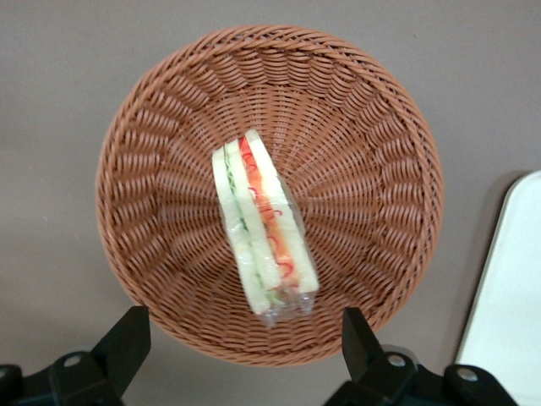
Input: Tell me the along-axis distance from the gripper's tips to the basket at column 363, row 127. (Unit: inches)
Output: Estimated 6.0 inches.
Input: How far forward of the tool tip is the sandwich, along the tool axis? (Unit: inches)
Output: 2.6 inches along the approach axis.
Input: The sandwich: lateral and vertical shift needed to align the TCP? (Unit: inches)
Output: It needs 0.2 inches to the right and 1.2 inches up.
Input: Determine whether the basket is positioned to the right of the gripper in the frame. (yes/no)
Output: yes
